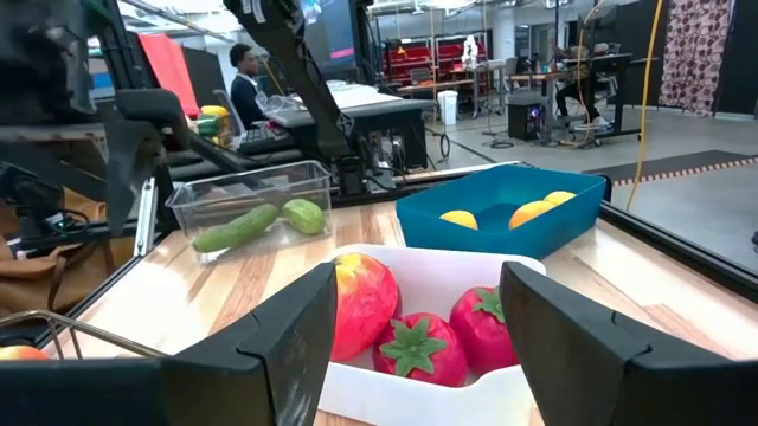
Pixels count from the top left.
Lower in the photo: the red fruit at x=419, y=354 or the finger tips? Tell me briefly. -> In the photo, the red fruit at x=419, y=354 appears lower than the finger tips.
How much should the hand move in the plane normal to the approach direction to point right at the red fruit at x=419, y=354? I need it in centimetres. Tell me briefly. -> Go 1.6 centimetres right and 12.8 centimetres down.
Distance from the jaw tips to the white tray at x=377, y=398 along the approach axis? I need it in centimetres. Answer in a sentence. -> The along-axis distance from the fingertips to the white tray at x=377, y=398 works out to 10.1 centimetres.
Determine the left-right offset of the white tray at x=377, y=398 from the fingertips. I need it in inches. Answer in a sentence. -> With respect to the gripper tips, the lateral displacement of the white tray at x=377, y=398 is 0.5 inches left.
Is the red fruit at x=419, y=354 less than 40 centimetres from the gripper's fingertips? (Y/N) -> Y.
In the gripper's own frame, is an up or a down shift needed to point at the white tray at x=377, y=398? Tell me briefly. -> Shift down.
